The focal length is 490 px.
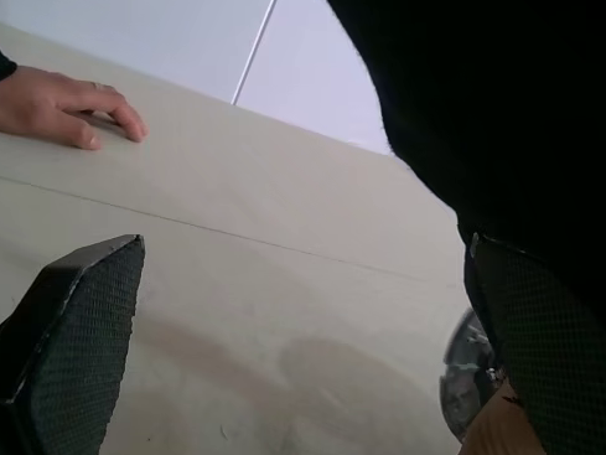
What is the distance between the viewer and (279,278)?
1.135 feet

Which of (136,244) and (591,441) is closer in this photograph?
(591,441)

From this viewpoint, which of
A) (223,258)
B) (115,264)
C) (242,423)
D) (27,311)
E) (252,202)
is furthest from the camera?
(252,202)

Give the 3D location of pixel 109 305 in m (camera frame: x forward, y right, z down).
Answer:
(0.085, -0.034, 0.014)

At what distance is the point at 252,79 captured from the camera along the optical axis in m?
0.682

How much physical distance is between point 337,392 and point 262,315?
0.209 feet

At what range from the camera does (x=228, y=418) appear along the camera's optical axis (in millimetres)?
223

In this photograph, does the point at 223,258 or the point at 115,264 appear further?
the point at 223,258

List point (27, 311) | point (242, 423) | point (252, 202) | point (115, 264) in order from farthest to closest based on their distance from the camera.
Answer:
point (252, 202), point (242, 423), point (115, 264), point (27, 311)

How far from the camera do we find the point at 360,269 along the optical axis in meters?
0.412

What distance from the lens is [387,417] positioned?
0.271m

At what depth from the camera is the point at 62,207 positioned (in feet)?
1.013

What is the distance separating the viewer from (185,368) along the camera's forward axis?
0.236 m

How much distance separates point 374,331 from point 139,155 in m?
0.251

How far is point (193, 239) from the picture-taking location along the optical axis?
343mm

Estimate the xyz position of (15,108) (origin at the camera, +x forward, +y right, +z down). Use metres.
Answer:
(0.339, -0.210, -0.087)

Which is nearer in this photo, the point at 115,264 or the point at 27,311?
the point at 27,311

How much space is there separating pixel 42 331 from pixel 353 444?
0.211m

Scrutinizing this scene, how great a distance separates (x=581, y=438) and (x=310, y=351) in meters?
0.225

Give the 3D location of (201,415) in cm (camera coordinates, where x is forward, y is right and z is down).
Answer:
(21.7, -4.5, 8.4)

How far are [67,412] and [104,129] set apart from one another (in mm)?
417

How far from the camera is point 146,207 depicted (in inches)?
13.94

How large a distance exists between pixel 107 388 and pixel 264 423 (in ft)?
0.528
